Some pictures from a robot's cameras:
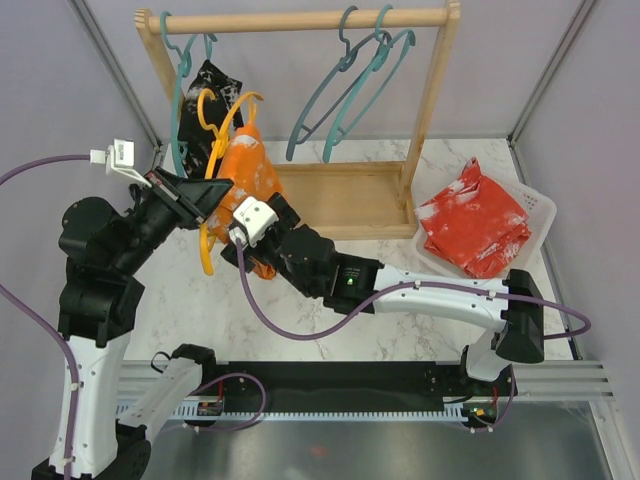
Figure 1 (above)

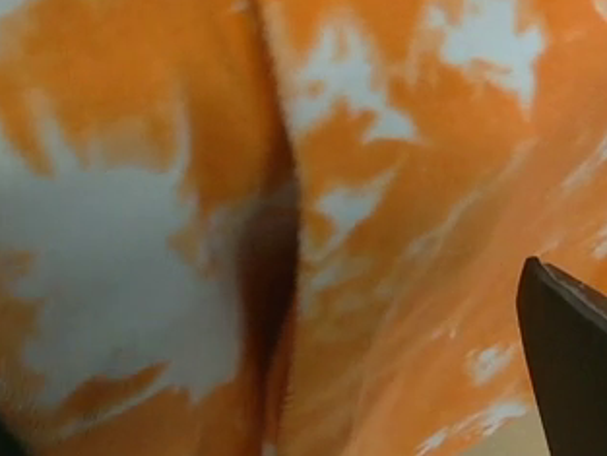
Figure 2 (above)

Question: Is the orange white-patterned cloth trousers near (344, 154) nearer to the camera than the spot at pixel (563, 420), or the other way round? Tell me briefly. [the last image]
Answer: The orange white-patterned cloth trousers near (344, 154) is nearer.

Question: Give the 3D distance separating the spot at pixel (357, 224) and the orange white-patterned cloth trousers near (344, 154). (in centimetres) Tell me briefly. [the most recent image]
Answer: About 1.0 centimetres.

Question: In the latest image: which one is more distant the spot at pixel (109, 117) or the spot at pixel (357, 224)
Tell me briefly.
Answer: The farther one is the spot at pixel (357, 224).

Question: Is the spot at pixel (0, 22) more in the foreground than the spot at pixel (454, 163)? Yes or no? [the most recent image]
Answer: yes

